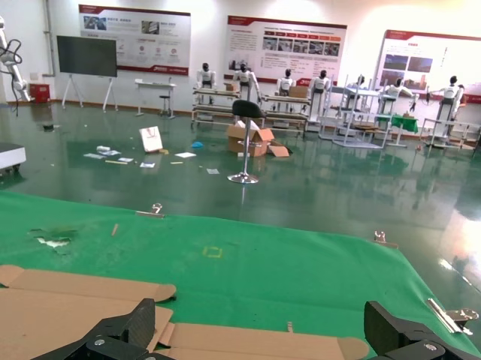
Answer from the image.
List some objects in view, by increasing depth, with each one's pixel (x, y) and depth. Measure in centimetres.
1. open cardboard box: [42, 312]; 40.8 cm
2. silver metal clip: [455, 321]; 50.2 cm
3. green cloth: [226, 272]; 56.7 cm
4. black bar stool: [246, 109]; 292.8 cm
5. open cardboard box: [261, 137]; 421.1 cm
6. red and white poster: [424, 61]; 489.4 cm
7. white humanoid robot: [449, 105]; 496.9 cm
8. green cloth: [409, 124]; 511.7 cm
9. white humanoid robot: [317, 86]; 525.1 cm
10. red and white poster: [268, 47]; 527.5 cm
11. white humanoid robot: [283, 85]; 537.7 cm
12. red and white poster: [147, 40]; 540.2 cm
13. white humanoid robot: [246, 78]; 547.4 cm
14. black display screen: [77, 55]; 548.6 cm
15. white humanoid robot: [206, 77]; 553.3 cm
16. white small desk: [140, 83]; 557.7 cm
17. red box: [40, 94]; 563.3 cm

